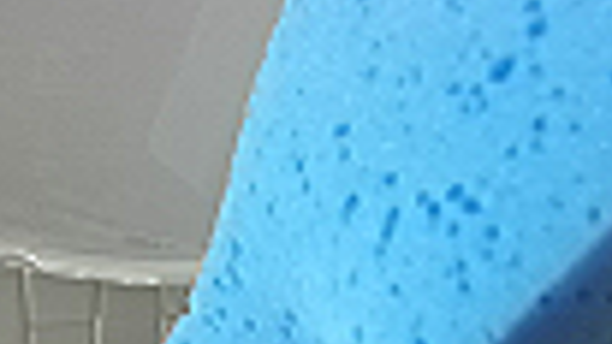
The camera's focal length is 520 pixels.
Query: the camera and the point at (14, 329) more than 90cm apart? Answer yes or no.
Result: no
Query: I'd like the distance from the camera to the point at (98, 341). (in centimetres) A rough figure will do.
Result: 70
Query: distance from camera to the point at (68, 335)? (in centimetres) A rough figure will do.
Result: 68
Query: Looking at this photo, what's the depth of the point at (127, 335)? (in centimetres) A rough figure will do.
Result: 71
